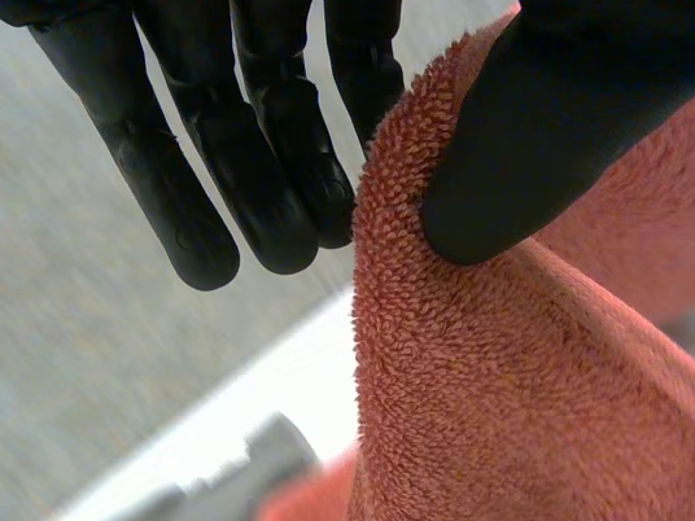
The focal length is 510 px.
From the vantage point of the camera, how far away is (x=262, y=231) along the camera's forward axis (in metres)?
0.12

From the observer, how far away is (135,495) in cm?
52.5

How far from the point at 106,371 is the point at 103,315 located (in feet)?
0.24

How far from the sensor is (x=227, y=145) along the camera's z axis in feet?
0.40

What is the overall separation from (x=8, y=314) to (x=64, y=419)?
0.15 m

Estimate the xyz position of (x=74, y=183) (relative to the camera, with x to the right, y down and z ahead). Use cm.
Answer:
(-33.1, -9.3, 61.4)

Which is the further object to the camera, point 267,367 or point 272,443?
point 267,367

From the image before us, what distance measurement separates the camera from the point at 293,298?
739mm

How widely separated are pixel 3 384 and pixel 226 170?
2.101 ft

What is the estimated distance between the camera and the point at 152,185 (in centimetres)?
11.5

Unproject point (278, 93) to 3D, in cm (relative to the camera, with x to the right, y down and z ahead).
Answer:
(-1.8, -4.4, 13.5)

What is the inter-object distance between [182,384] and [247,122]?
2.073ft

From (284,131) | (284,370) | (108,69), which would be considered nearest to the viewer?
(108,69)

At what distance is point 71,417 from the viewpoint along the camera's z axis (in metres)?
0.64

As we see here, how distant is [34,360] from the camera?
24.16 inches

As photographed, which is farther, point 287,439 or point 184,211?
point 287,439

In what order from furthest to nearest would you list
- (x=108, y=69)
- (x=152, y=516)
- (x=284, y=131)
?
(x=152, y=516) → (x=284, y=131) → (x=108, y=69)

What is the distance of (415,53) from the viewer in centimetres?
77.7

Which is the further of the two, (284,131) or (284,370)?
(284,370)

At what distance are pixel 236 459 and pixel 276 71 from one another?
0.39 meters

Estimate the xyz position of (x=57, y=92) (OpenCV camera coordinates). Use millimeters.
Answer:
(-341, -198, 597)

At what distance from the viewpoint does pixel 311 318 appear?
0.70 meters

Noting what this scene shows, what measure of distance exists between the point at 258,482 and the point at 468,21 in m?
0.74
